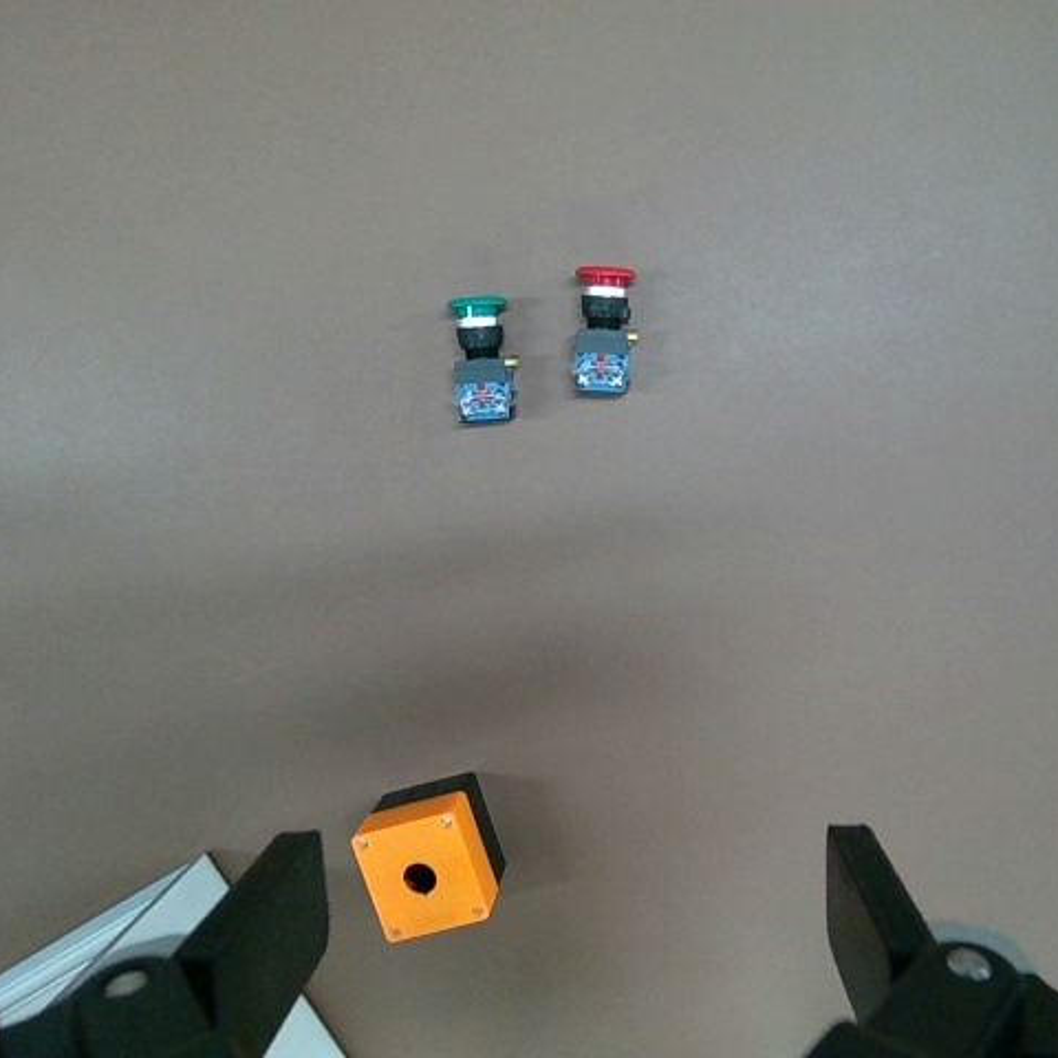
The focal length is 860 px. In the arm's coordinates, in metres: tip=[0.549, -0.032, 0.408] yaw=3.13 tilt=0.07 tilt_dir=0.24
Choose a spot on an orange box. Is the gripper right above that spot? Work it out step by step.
Orange box: pixel (430, 858)
Going straight down, the gripper lands at: (656, 538)
Gap right in the picture ≈ -0.145 m
Gap up in the picture ≈ -0.200 m
Picture right, in the arm's axes = (cos(yaw), sin(yaw)) = (cos(3.13), sin(3.13)) = (-1.000, 0.012)
Picture up, in the arm's axes = (-sin(yaw), cos(yaw)) = (-0.012, -1.000)
Move = gap right × picture right + gap up × picture up = -0.145 × (-1.000, 0.012) + (-0.200) × (-0.012, -1.000) = (0.147, 0.198) m
Target = tip + move = (0.549, -0.032) + (0.147, 0.198) = (0.696, 0.166) m
Distance to move = √(0.147² + 0.198²) = 0.247 m
Lined up (within 0.02 m)? 0.247 ≥ 0.02, so no
